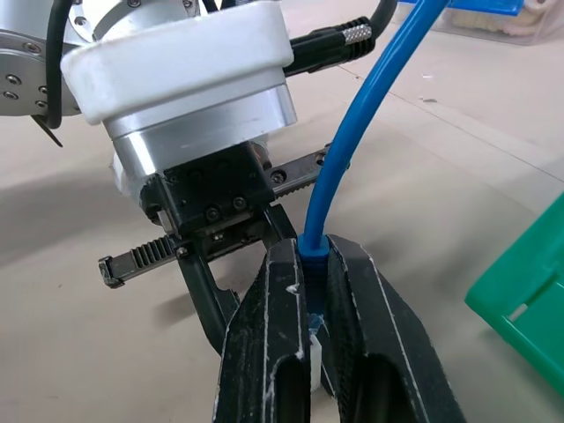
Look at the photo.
Report the depth value at the spot at pixel x=497, y=351.

About 5.3 inches.

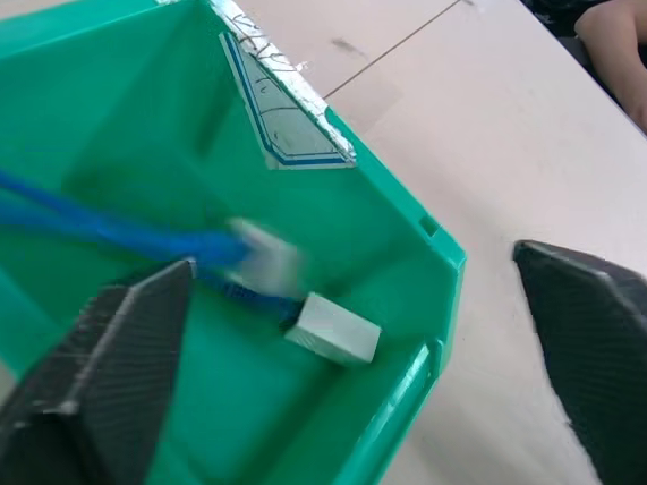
Report the depth value at the spot at pixel x=26, y=325.

About 4.4 inches.

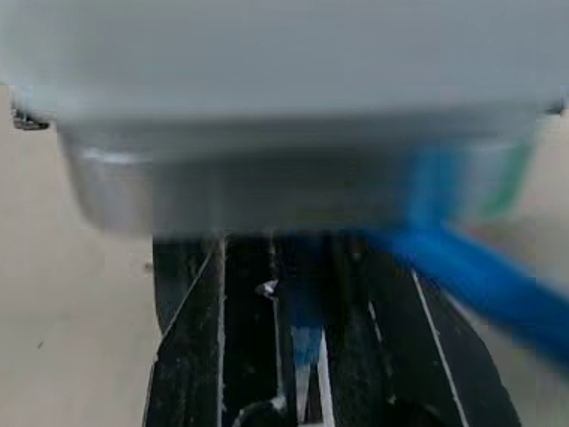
Report the depth value at the spot at pixel x=168, y=352.

About 2.6 inches.

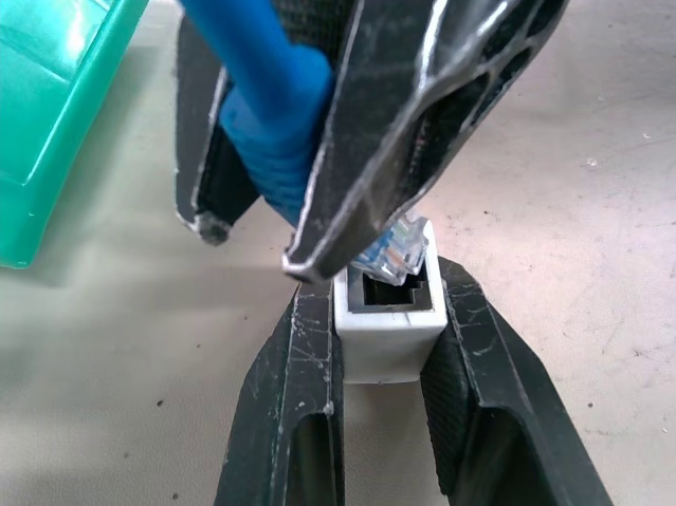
Report the depth value at the tiny white plastic coupler at x=388, y=332.

About 2.6 inches.

